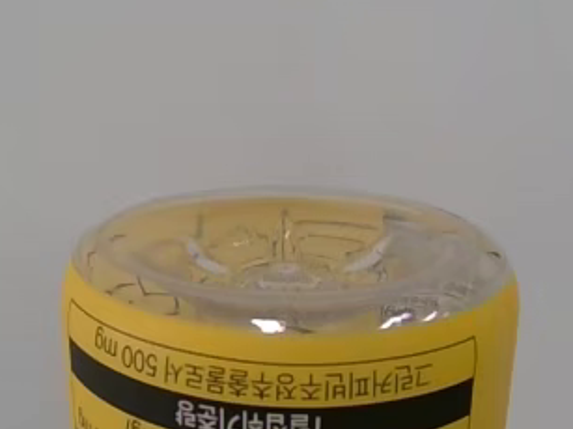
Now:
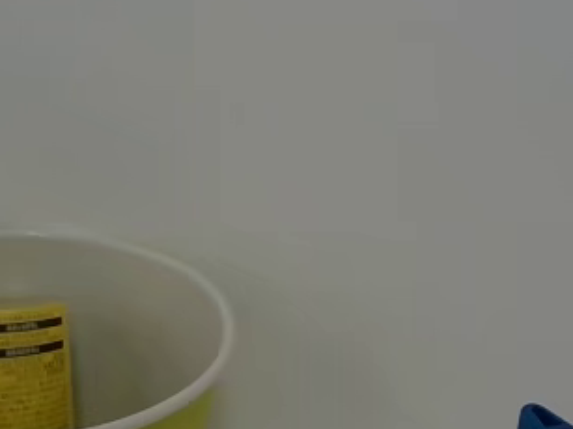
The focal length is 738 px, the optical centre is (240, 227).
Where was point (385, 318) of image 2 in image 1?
out of view
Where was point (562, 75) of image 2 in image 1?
out of view
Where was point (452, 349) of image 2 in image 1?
out of view
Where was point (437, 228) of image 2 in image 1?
out of view
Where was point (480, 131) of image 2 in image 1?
out of view
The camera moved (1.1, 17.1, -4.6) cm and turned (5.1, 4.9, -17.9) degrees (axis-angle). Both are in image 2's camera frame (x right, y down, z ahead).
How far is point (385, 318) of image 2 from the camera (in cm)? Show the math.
In image 1: out of view, so can't triangulate
Depth by eye ~ 46.1 cm
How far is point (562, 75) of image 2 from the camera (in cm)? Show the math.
In image 1: out of view, so can't triangulate
Depth by eye ~ 40.4 cm
